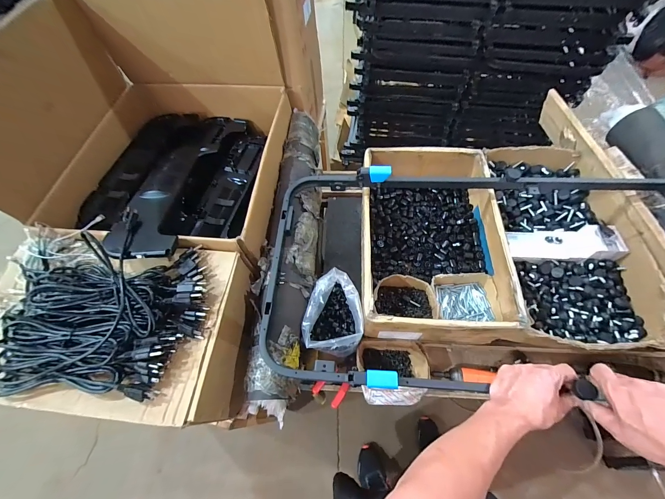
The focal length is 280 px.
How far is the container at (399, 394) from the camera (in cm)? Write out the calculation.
Opposite edges: (357, 367), (430, 367)
Physical size ≈ 18.2 cm
Apparent size = 430 - 357 = 73 px
Depth = focal length * physical size / apparent size = 280 * 18.2 / 73 = 69.8 cm
